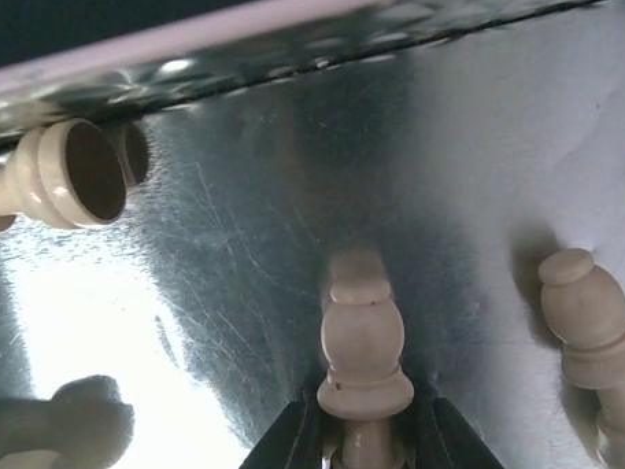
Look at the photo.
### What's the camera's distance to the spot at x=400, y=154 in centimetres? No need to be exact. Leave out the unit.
9

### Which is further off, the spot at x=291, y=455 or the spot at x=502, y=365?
spot at x=502, y=365

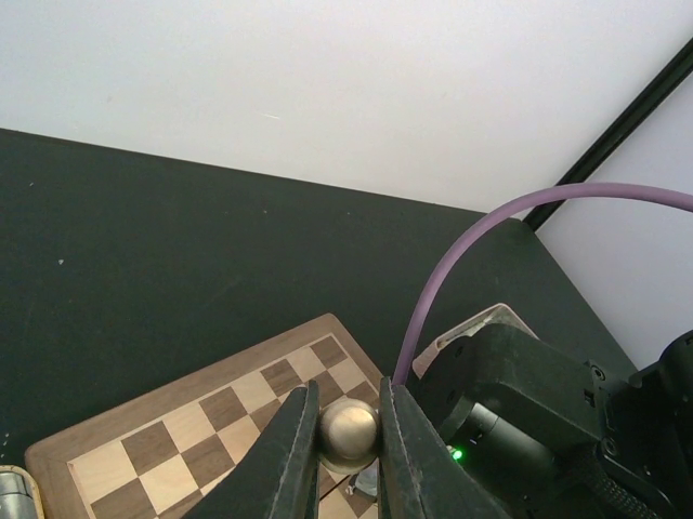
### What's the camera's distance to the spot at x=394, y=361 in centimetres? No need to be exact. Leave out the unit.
49

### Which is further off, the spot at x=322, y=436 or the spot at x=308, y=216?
spot at x=308, y=216

